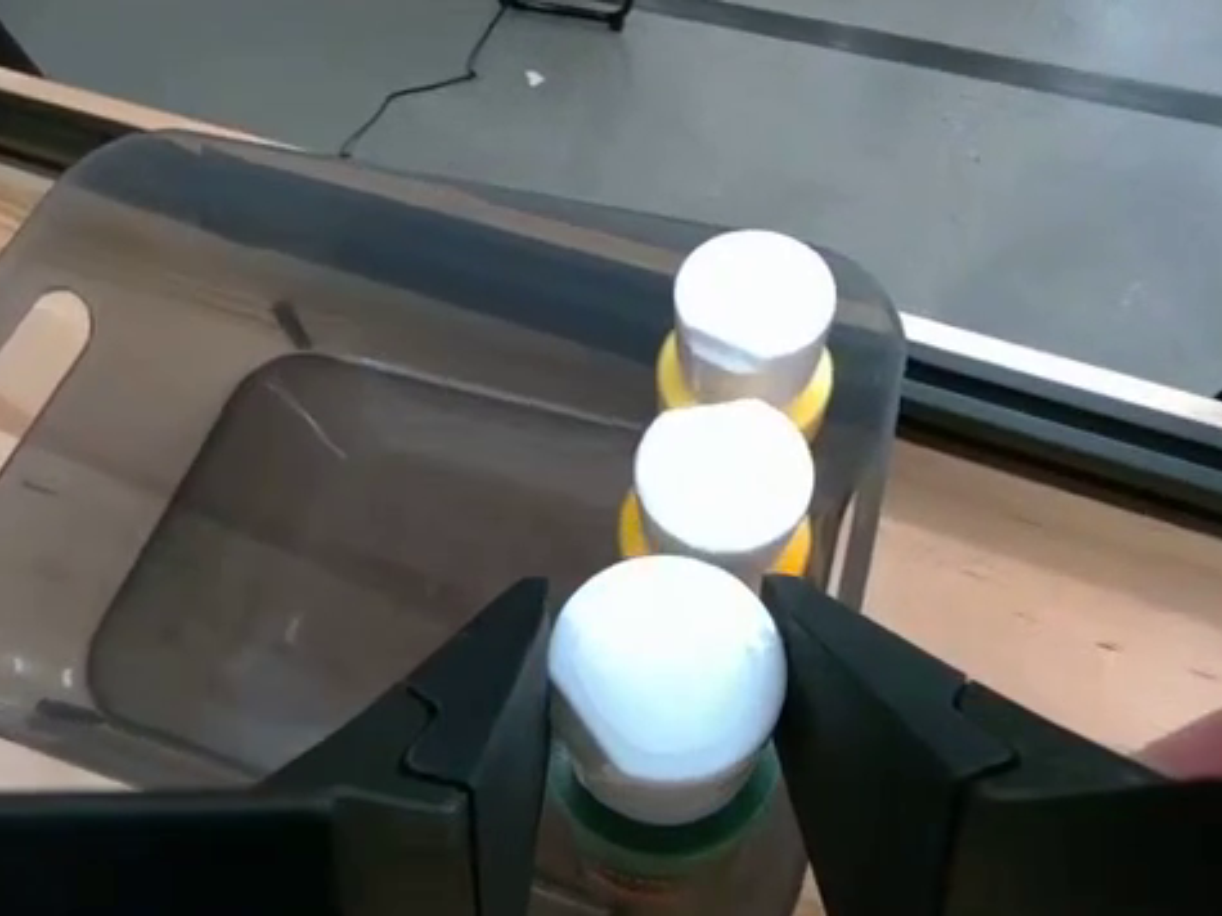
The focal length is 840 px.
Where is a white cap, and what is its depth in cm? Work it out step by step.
Pixel: (662, 675)
Opposite edges: (667, 557), (667, 824)
Span in pixels = 824 − 557 = 267 px
Physical span ≈ 3.0 cm
Distance from the camera = focal length × physical span / span in pixels = 840 × 3.0 / 267 = 9.4 cm
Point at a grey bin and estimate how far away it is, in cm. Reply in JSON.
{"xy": [214, 518], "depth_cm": 24.6}
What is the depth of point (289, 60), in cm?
162.9
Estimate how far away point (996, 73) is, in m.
1.46
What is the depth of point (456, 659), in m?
0.08
